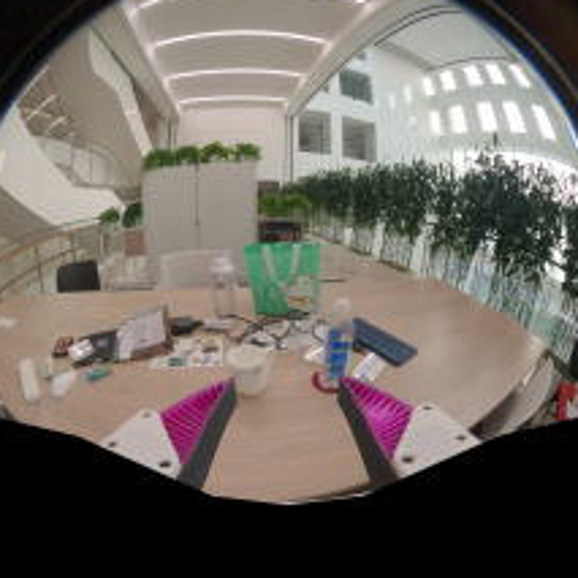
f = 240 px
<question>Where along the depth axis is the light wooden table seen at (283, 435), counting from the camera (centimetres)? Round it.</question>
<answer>About 38 cm.</answer>
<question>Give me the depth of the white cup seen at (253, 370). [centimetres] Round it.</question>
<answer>About 45 cm.</answer>
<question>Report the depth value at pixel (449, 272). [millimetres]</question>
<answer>About 2380 mm.</answer>
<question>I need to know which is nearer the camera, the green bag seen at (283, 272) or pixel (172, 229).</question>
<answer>The green bag seen at (283, 272).</answer>
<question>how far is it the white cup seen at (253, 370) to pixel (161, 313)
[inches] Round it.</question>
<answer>About 18 in.</answer>
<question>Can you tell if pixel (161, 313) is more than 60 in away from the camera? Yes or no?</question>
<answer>No.</answer>
